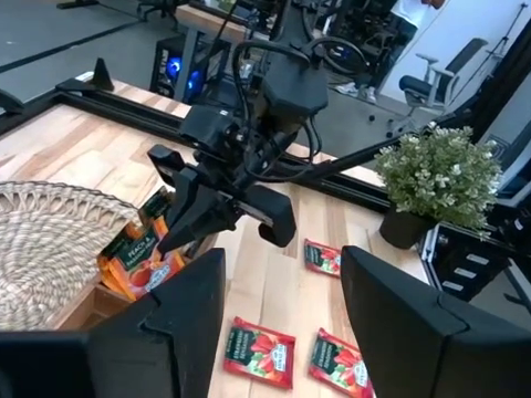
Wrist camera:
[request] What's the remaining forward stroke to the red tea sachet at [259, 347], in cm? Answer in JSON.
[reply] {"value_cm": 21.6}
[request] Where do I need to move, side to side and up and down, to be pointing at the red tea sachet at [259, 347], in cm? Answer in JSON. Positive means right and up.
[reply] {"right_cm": -0.4, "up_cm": -22.6}
